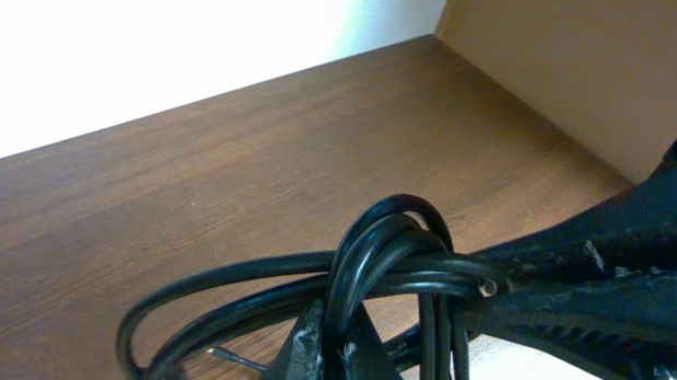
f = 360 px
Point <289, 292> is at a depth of 10.3 cm.
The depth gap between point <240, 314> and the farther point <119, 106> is 42.6 cm.
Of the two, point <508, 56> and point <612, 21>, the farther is point <508, 56>.
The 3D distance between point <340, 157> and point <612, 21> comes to 53.6 cm.
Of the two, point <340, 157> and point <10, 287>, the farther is point <340, 157>.
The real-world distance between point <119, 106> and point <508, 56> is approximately 77.1 cm.
